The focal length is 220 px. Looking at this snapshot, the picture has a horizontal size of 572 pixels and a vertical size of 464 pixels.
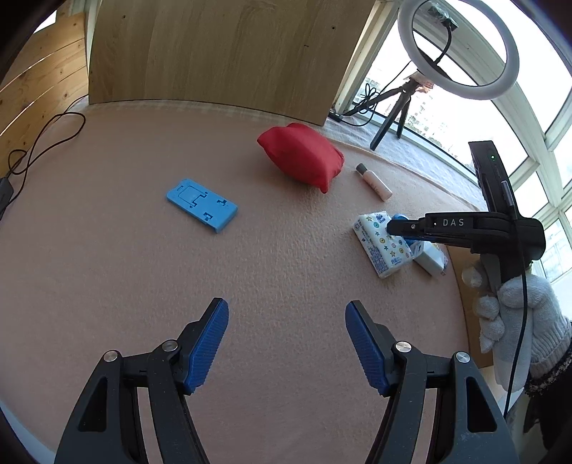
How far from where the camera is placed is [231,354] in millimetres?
158

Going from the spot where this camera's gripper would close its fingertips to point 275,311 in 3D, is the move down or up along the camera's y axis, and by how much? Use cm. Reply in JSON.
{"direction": "down", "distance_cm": 2.5}

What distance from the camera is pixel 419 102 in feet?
1.471

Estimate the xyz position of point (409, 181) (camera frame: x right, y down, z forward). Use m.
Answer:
(0.248, -0.126, 0.383)

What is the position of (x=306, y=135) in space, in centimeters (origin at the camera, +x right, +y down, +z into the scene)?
(2.5, -14.0, 26.0)

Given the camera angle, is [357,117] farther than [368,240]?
Yes

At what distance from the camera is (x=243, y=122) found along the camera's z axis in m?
0.322

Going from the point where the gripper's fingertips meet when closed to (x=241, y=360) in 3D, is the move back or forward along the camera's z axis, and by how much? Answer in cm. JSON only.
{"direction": "forward", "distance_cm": 2.7}

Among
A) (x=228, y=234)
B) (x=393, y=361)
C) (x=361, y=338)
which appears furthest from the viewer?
(x=228, y=234)

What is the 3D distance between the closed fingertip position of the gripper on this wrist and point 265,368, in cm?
7.6

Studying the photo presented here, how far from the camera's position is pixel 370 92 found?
38.5cm

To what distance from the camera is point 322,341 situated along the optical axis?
18.4cm

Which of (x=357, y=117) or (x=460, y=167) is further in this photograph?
(x=460, y=167)

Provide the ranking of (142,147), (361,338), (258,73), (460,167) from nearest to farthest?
(361,338) → (142,147) → (258,73) → (460,167)

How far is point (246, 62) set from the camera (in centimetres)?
28.4

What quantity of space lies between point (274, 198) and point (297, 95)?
0.788 feet

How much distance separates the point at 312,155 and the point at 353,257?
4.97 inches

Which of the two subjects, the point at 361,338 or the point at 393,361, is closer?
the point at 393,361

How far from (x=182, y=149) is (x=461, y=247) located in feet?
1.487

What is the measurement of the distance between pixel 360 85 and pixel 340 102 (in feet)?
0.225

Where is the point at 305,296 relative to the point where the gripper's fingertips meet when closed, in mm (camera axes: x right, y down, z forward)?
(17, 15, 72)

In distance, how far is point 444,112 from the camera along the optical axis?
0.453 meters

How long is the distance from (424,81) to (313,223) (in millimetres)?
402

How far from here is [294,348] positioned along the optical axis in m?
0.174

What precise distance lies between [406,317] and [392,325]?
0.083ft

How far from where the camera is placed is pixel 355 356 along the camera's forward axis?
18.4 cm

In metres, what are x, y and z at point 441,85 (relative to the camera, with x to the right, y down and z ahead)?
(0.308, -0.315, 0.268)
